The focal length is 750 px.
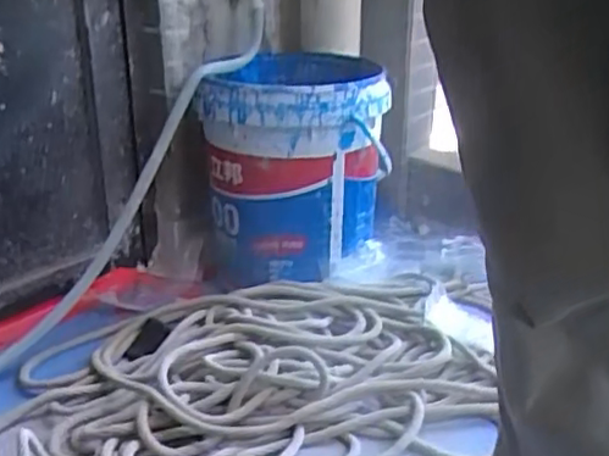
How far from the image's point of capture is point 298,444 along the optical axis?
865 millimetres

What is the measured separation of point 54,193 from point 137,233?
0.544 ft

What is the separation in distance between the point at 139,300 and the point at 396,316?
1.318 ft

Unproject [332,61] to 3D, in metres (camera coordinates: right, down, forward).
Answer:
(0.045, -0.268, 1.201)

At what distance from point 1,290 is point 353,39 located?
2.408 ft

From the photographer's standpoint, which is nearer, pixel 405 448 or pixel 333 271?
pixel 405 448

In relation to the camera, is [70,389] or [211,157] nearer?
[70,389]

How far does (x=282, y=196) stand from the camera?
3.607 feet

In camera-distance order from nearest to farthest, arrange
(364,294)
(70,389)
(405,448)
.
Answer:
(405,448) < (70,389) < (364,294)

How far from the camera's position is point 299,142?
102.5cm

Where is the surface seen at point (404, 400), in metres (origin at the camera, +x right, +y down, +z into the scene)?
(0.123, 0.213, 0.917)

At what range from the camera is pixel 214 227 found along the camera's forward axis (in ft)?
3.997

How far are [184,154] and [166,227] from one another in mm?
159

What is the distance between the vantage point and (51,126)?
1124 mm

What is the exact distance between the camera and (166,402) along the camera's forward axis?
89.9 centimetres

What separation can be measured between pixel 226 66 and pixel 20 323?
1.612 ft

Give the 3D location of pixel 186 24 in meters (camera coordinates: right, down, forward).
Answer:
(-0.177, -0.305, 1.121)

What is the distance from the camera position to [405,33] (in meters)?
1.255

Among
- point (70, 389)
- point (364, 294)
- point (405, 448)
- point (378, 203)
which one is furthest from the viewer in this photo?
point (378, 203)

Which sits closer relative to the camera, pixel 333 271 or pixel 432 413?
pixel 432 413

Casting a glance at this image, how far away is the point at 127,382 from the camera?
37.25 inches

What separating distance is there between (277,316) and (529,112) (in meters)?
0.643

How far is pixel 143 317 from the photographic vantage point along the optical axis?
1.108 m
